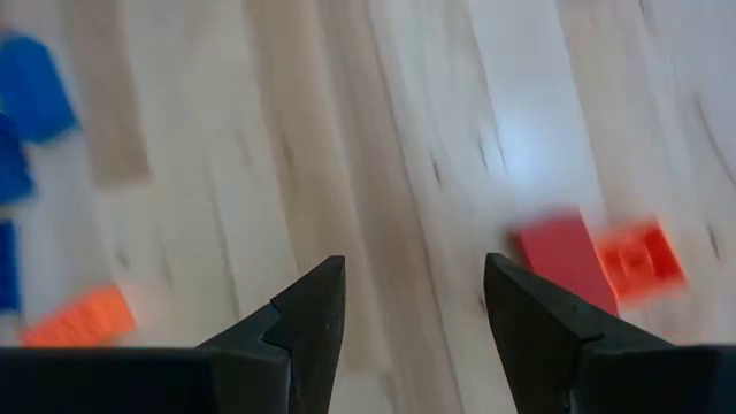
Tell me the distance from the viewpoint to pixel (113,24). Measure in inches. Use a full sentence.
Relative to the camera, pixel (113,24) sits at a depth of 9.7 in.
What's the straight distance from pixel (461,169) over to pixel (225,182) (inches)? Tell me briefly.
As the crow flies, pixel (461,169) to pixel (225,182) is 5.6 in.
Based on this photo, what's the distance between pixel (332,193) and pixel (225,24) (inches)? Use a full sentence.
The segment joining pixel (332,193) and pixel (225,24) has a length of 5.0 in.
Estimate how far from the lens pixel (196,167) is. Measure in inches. Tell me briefly.
The scene depth at pixel (196,167) is 9.3 in.
Judging from the image, how far is pixel (113,24) from pixel (196,167) (inches)? Tell me briefly.
The straight-line distance between pixel (113,24) and pixel (196,167) is 4.5 in.
Is pixel (225,182) in excess of 4 in from the lens?
Yes
